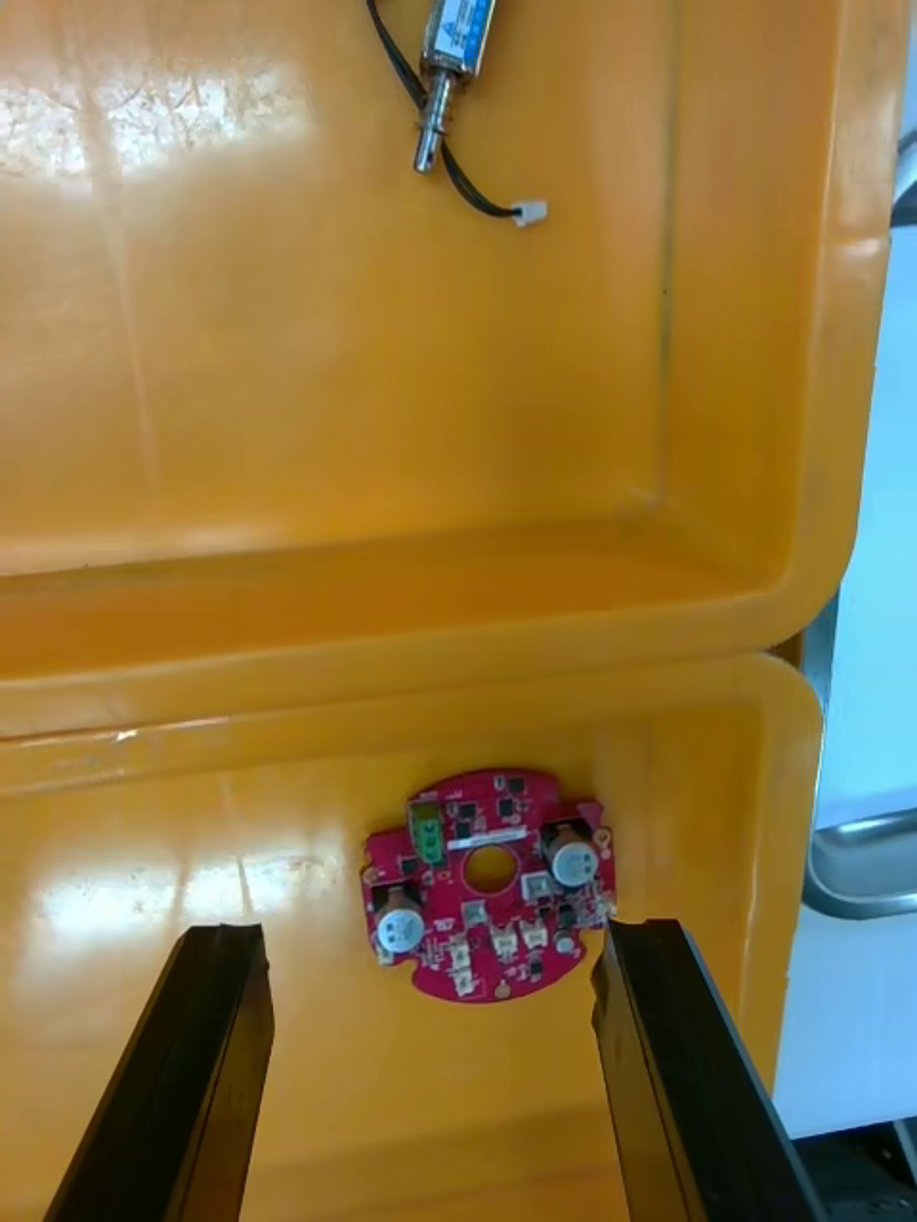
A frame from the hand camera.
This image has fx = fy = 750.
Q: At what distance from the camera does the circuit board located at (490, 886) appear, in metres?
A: 0.271 m
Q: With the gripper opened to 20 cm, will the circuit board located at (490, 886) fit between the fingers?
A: yes
